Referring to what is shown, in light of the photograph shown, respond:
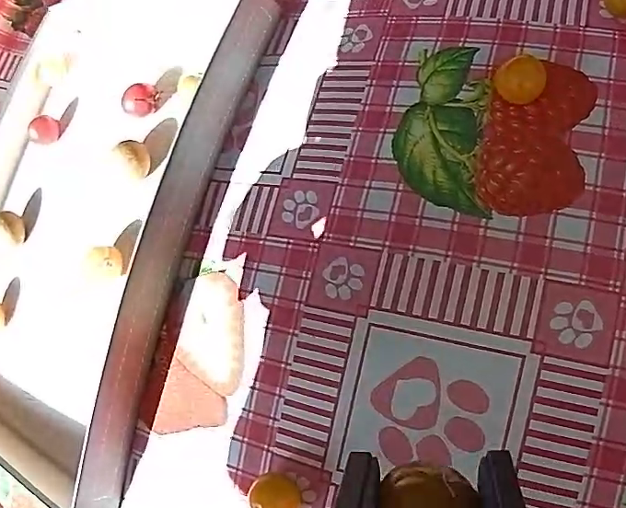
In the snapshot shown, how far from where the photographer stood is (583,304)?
192 mm

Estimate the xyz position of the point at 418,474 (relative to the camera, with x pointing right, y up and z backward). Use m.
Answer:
(0.021, -0.046, -0.109)

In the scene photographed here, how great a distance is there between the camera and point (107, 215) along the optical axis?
1.036ft

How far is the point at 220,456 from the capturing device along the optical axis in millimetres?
246

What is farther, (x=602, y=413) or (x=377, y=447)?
(x=377, y=447)

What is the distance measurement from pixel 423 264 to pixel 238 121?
0.429 feet

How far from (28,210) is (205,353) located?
194 millimetres

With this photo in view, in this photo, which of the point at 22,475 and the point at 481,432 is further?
the point at 22,475

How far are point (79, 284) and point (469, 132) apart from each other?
9.00 inches

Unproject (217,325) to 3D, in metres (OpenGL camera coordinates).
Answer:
(-0.046, -0.033, -0.264)

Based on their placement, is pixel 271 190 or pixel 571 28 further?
pixel 271 190

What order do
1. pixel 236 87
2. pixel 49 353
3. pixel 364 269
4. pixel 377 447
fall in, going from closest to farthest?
1. pixel 377 447
2. pixel 364 269
3. pixel 236 87
4. pixel 49 353

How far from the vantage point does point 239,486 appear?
238 mm

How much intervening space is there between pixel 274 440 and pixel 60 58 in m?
0.333

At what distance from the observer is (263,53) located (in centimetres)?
29.7

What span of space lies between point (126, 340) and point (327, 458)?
109 mm

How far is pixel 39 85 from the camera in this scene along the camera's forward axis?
0.386 m

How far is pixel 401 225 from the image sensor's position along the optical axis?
23.4cm

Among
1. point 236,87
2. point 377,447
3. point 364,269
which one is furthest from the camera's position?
point 236,87

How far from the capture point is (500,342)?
0.668 feet

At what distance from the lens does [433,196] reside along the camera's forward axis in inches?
9.11

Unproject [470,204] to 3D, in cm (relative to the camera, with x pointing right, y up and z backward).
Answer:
(6.3, 2.1, -22.3)

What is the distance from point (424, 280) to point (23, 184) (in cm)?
30.5
